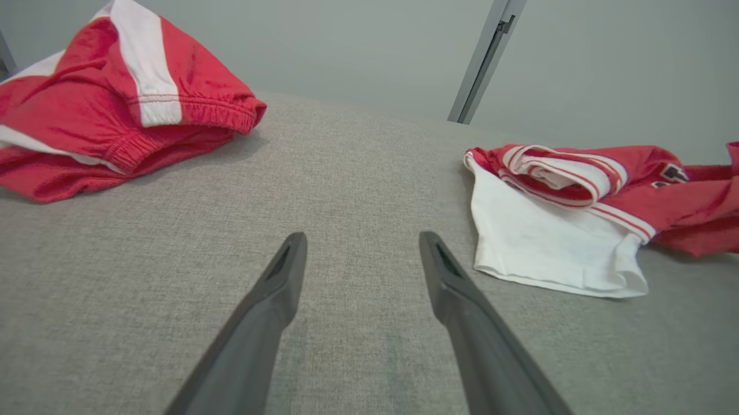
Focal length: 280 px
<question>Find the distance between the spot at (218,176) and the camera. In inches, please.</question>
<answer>8.0 in</answer>
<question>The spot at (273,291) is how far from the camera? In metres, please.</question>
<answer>0.076 m</answer>
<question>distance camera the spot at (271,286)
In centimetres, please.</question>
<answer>7.8 cm</answer>
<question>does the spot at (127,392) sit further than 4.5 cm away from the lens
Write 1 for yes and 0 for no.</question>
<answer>1</answer>
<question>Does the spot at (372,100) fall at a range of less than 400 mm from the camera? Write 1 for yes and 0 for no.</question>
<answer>0</answer>
